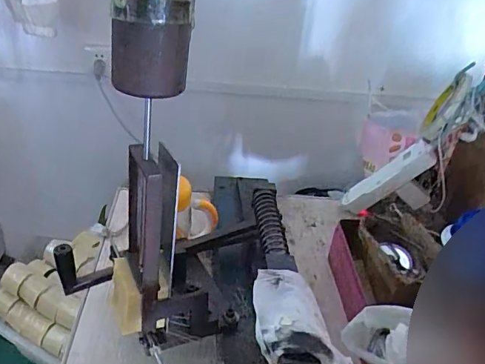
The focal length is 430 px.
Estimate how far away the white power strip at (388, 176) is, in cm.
73.6
